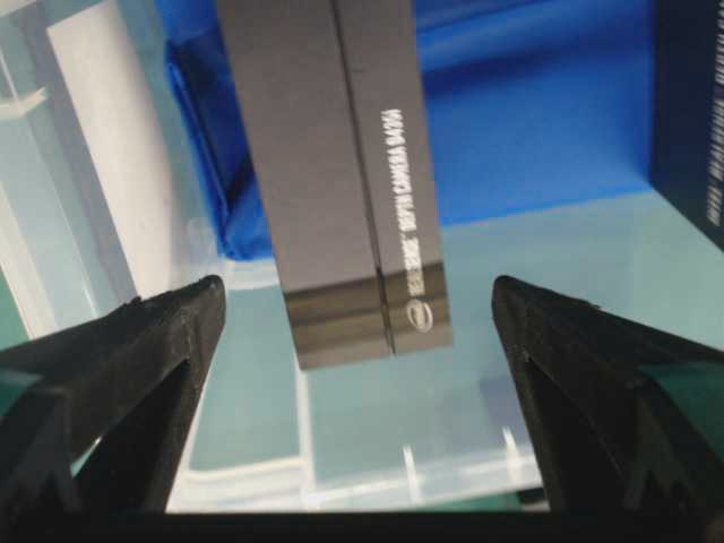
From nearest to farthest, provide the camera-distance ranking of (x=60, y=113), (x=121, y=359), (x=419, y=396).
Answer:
(x=121, y=359)
(x=60, y=113)
(x=419, y=396)

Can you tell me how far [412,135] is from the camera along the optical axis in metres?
0.21

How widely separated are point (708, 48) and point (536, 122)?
7.4 cm

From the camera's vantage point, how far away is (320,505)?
208 mm

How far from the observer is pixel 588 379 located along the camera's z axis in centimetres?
11.8

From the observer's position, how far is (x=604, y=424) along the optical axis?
0.367 ft

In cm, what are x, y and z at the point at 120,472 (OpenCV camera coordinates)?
(-4.1, 3.7, 12.7)

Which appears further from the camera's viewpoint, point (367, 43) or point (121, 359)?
point (367, 43)

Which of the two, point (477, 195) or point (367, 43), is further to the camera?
point (477, 195)

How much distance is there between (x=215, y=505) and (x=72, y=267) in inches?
3.26

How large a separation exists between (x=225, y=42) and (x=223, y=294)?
0.241 feet

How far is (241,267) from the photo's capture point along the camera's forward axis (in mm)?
330

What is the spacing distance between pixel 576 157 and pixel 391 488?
0.575 feet

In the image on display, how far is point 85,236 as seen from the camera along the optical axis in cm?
17.8

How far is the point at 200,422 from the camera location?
0.24m

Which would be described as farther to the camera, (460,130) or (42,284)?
(460,130)

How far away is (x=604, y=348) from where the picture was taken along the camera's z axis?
0.378 ft

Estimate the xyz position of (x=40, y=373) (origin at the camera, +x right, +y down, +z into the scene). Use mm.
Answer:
(-43, 15, 101)

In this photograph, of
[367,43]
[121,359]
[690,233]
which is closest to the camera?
[121,359]

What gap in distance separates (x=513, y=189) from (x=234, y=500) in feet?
0.60

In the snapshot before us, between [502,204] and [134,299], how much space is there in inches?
7.14

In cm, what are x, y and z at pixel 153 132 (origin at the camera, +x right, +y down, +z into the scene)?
(-6.6, -4.5, 24.2)

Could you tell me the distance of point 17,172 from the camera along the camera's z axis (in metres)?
0.16
